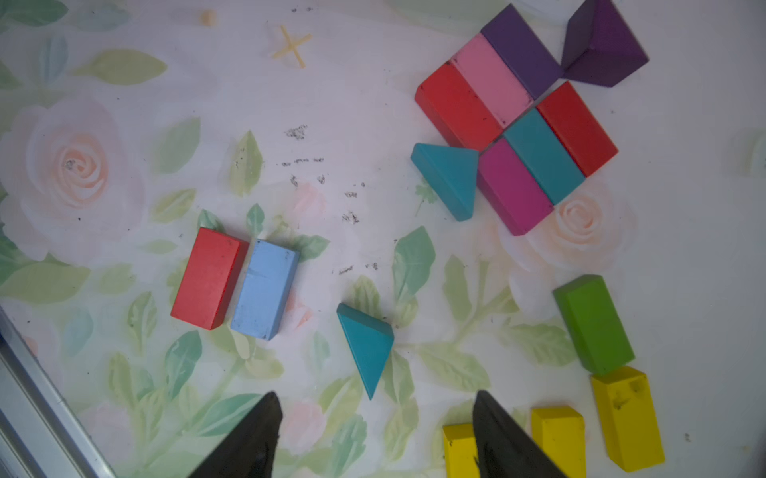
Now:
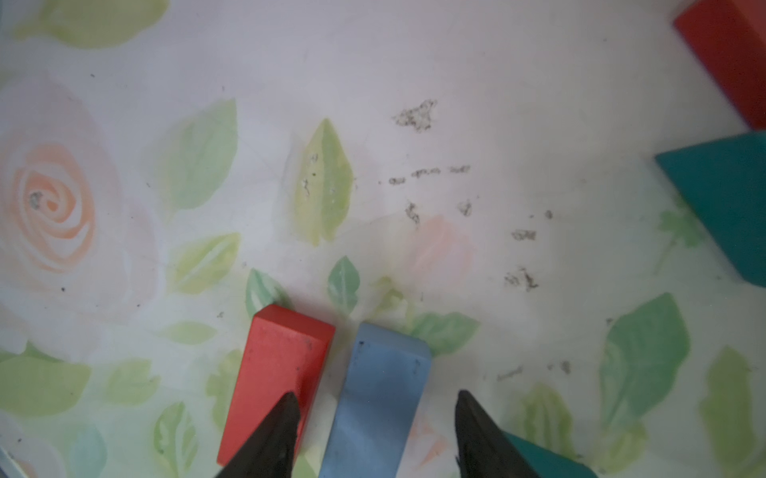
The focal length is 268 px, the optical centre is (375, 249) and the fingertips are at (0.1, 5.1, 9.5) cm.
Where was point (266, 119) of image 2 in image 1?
[217, 128]
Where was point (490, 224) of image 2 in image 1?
[334, 188]
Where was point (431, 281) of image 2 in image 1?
[304, 217]
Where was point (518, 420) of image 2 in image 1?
[351, 297]
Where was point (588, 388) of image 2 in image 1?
[387, 278]
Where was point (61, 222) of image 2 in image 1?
[85, 178]
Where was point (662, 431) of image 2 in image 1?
[426, 302]
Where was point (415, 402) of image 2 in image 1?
[287, 277]
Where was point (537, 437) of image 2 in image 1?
[361, 307]
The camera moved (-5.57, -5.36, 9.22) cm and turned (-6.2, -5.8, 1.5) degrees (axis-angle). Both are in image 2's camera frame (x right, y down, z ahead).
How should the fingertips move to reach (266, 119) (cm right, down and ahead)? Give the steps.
Match in image 1: (217, 128)
Lens distortion: small
With the camera's turn undone = (217, 128) rotated by (6.2, 5.8, -1.5) degrees = (241, 103)
Disparity in x = 241 - 266 = -25 px
Pixels from centre = 241 - 375 = -134 px
Depth = (focal length * move right - pixels from centre * move ahead) / disparity = (268 * (-5.57) - (-134) * 9.22) / (-25) = (-1492.76 - (-1235.48)) / (-25) = -257.28 / (-25) = 10.3 cm
Right of the camera: about -4.2 cm
Down from the camera: about -4.6 cm
Offset = (right, down, depth) - fingertips = (-4.2, -4.6, 10.3) - (0.1, 5.1, 9.5) = (-4.3, -9.7, 0.8) cm
Between the fingers? no
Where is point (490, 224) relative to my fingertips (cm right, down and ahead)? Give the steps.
Match in image 1: (334, 188)
Lens distortion: small
With the camera's turn undone = (334, 188) rotated by (6.2, 5.8, -1.5) degrees = (359, 158)
Disparity in x = 359 - 490 = -131 px
Pixels from centre = 359 - 375 = -16 px
Depth = (focal length * move right - pixels from centre * move ahead) / disparity = (268 * (-5.57) - (-16) * 9.22) / (-131) = (-1492.76 - (-147.52)) / (-131) = -1345.24 / (-131) = 10.3 cm
Right of the camera = (x - centre x) * depth / focal length = (490 - 375) * 10.3 / 268 = 4.4 cm
Down from the camera = (y - centre y) * depth / focal length = (224 - 249) * 10.3 / 268 = -1.0 cm
Offset = (right, down, depth) - fingertips = (4.4, -1.0, 10.3) - (0.1, 5.1, 9.5) = (4.3, -6.1, 0.8) cm
Between the fingers? no
